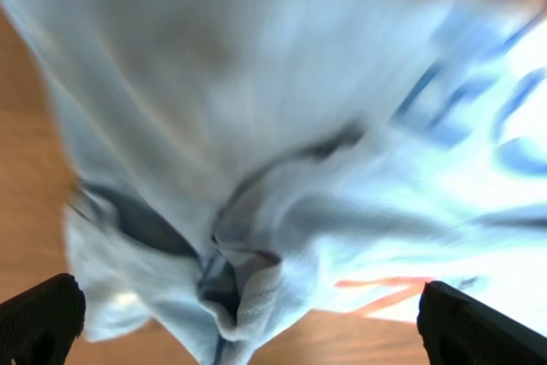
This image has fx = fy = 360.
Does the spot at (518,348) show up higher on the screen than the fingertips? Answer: no
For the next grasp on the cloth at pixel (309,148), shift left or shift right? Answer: right
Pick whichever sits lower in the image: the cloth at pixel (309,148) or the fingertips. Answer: the fingertips
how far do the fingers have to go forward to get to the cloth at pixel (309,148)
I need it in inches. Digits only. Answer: 3.2
